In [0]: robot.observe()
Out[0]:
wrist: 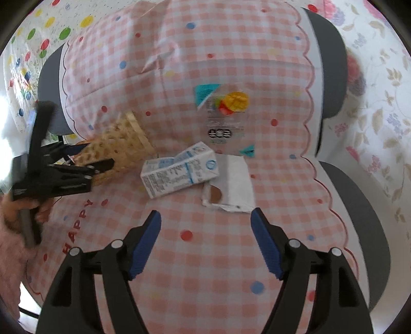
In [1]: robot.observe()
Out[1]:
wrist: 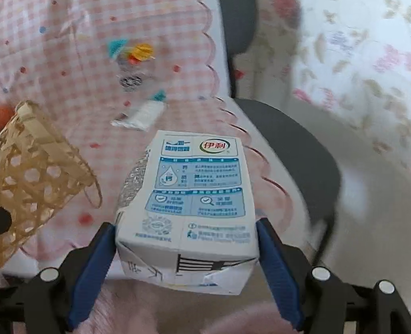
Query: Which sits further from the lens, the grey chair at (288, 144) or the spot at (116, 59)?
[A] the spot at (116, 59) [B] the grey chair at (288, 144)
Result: [A]
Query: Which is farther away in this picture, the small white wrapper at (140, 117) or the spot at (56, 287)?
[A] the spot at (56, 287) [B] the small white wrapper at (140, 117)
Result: [B]
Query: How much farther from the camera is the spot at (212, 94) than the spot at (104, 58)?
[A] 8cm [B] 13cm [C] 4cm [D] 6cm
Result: [A]
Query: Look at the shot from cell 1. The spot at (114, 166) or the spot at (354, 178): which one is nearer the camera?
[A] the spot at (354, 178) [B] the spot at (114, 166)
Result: [B]
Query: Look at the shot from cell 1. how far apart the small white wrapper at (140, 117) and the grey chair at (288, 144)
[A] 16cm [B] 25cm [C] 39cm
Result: [B]
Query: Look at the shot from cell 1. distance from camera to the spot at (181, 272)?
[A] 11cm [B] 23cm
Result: [A]
